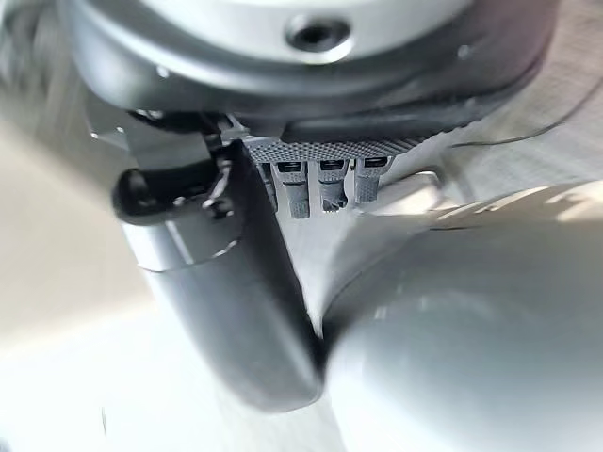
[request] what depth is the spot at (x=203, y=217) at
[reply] About 6.0 centimeters from the camera.
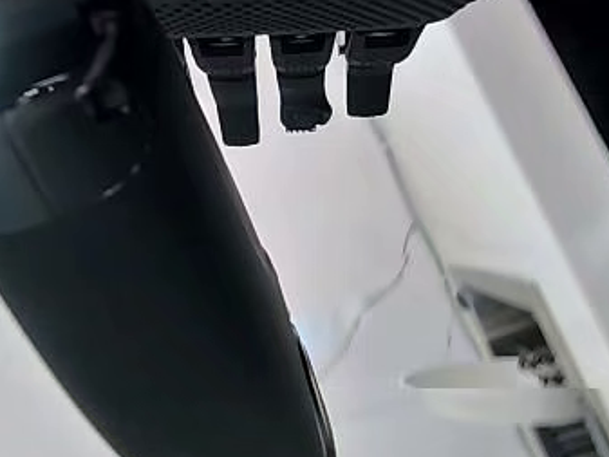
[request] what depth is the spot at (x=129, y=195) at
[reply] About 6.1 centimeters from the camera.
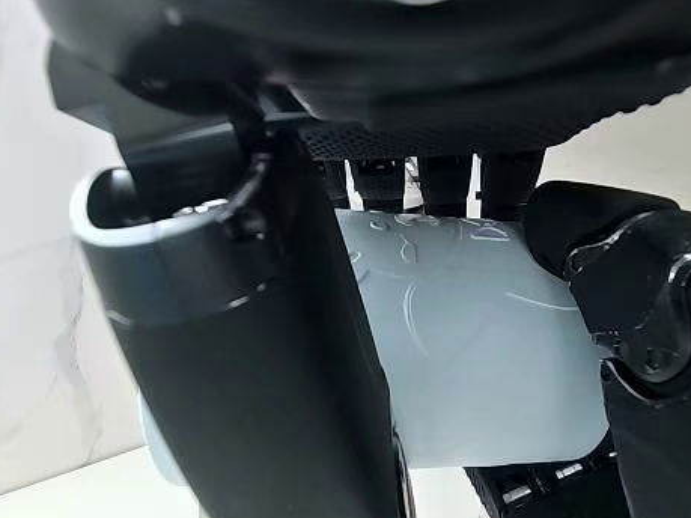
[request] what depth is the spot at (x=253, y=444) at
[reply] About 6.9 centimeters from the camera.
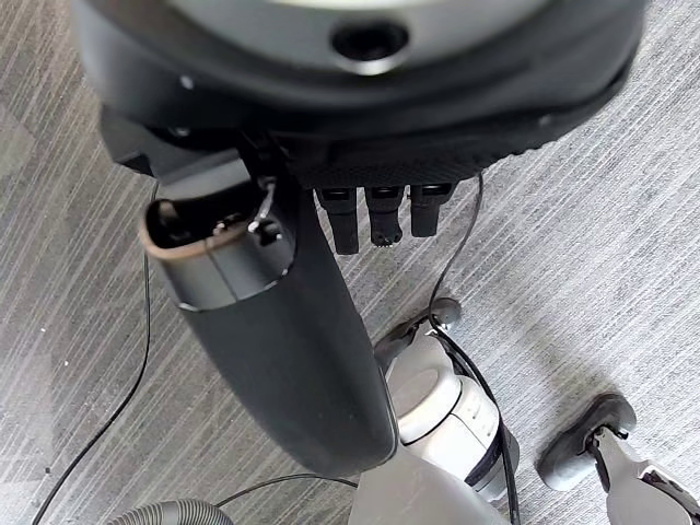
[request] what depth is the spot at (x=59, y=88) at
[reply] About 65.1 centimeters from the camera.
